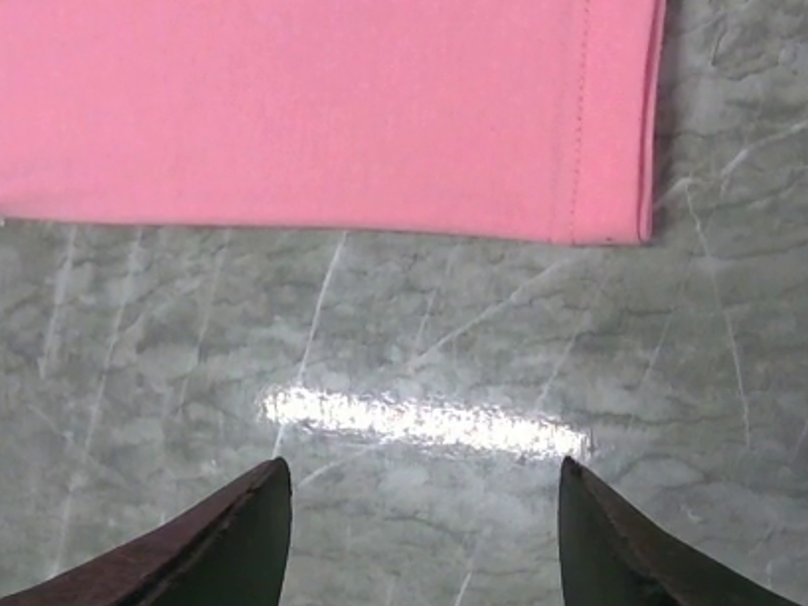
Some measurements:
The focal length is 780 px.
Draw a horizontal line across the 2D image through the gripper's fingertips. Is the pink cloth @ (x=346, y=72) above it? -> Yes.
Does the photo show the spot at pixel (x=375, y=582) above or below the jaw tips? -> Below.
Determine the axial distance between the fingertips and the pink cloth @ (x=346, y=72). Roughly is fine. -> 13 cm.
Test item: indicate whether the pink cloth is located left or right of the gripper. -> Left.
